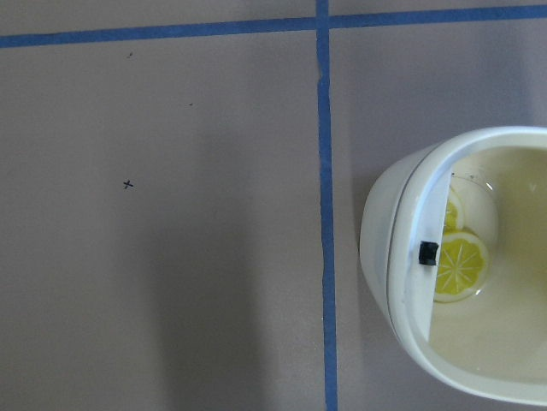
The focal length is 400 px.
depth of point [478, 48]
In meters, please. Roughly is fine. About 0.32 m from the camera.
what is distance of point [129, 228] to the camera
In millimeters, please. About 337 mm.
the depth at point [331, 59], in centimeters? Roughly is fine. 32 cm.
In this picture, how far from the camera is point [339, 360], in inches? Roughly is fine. 13 in, roughly.
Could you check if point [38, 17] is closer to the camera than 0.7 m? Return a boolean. True
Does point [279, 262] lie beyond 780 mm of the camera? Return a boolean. False
